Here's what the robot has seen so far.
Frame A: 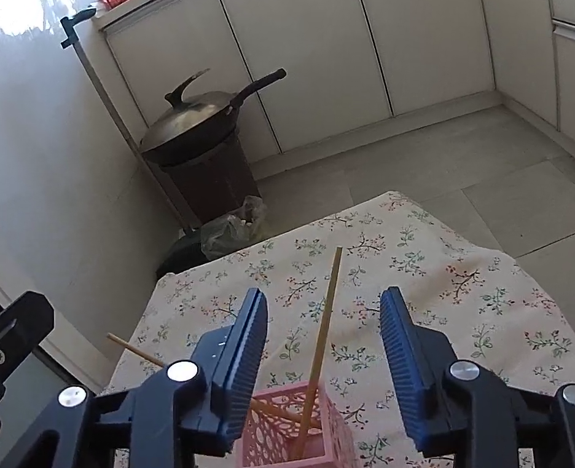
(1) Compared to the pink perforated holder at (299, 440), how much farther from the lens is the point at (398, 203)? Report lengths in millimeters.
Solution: 275 mm
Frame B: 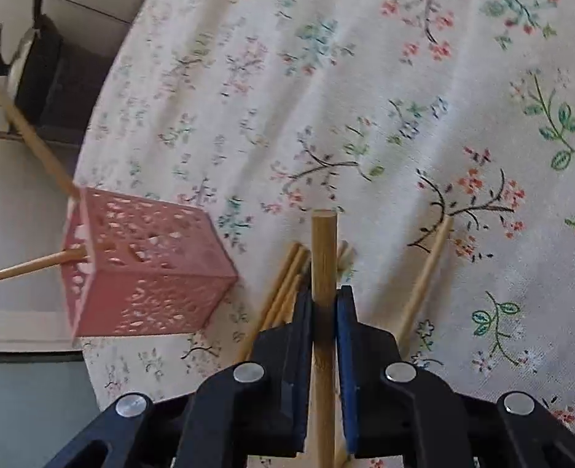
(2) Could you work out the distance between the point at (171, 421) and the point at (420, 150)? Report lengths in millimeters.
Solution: 154 mm
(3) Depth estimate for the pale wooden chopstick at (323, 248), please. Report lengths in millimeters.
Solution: 109 mm
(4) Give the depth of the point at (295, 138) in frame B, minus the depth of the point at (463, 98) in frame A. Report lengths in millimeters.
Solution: -957 mm
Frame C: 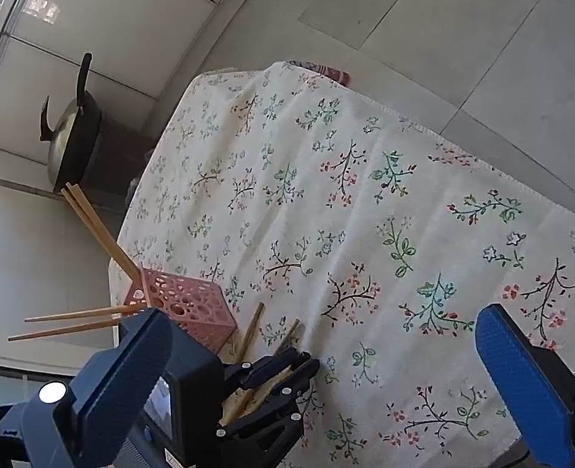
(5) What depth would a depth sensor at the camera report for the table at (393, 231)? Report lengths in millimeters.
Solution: 284 mm
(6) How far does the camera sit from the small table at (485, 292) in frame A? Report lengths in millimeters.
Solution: 401 mm
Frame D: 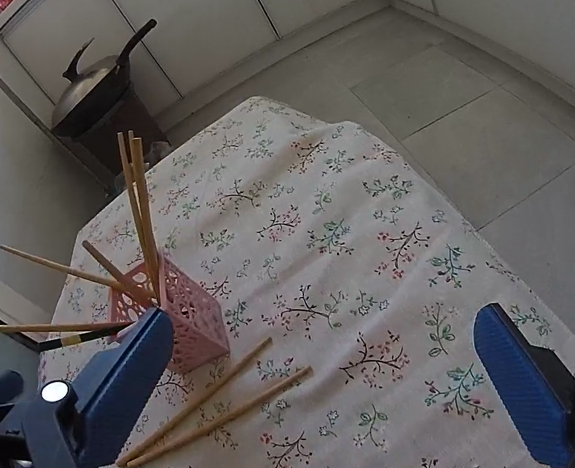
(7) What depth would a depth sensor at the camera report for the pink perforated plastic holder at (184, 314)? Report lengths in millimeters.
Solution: 337 mm
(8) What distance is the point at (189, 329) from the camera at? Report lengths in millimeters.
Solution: 331 mm
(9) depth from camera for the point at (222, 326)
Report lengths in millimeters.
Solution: 389 mm
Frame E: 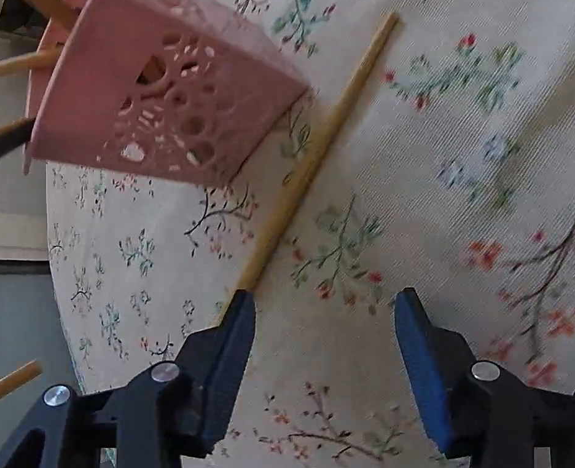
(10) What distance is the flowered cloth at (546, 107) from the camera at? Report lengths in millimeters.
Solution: 95 mm
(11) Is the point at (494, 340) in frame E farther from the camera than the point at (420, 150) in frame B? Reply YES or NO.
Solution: NO
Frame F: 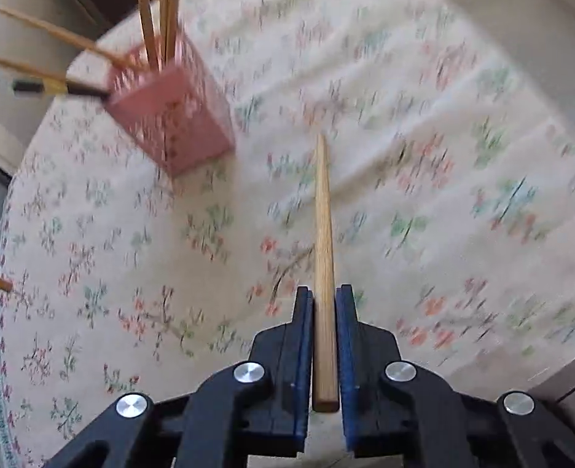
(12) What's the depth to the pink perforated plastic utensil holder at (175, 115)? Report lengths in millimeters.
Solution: 276 mm
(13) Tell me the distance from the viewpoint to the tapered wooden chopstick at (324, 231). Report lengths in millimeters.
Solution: 154 mm
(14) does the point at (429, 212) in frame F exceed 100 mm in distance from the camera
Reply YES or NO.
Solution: YES
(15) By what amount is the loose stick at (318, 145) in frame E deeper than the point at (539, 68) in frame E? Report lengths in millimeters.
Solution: 55 mm
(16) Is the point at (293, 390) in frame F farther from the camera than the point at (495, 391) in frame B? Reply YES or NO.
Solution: NO
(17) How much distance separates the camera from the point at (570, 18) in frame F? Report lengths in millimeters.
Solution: 551 mm
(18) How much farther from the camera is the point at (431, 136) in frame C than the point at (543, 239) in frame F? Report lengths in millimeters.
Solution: 96 mm
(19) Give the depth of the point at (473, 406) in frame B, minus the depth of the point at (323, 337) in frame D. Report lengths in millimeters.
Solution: -261 mm
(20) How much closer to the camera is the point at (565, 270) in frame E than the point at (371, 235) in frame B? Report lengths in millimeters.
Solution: 93 mm
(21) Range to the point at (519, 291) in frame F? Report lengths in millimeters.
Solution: 193 mm
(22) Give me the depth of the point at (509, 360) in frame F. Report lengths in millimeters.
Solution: 180 mm
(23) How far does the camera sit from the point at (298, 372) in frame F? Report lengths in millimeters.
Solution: 81 mm
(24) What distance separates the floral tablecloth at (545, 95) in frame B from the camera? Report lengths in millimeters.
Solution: 127 mm
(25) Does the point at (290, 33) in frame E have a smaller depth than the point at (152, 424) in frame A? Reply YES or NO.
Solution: NO
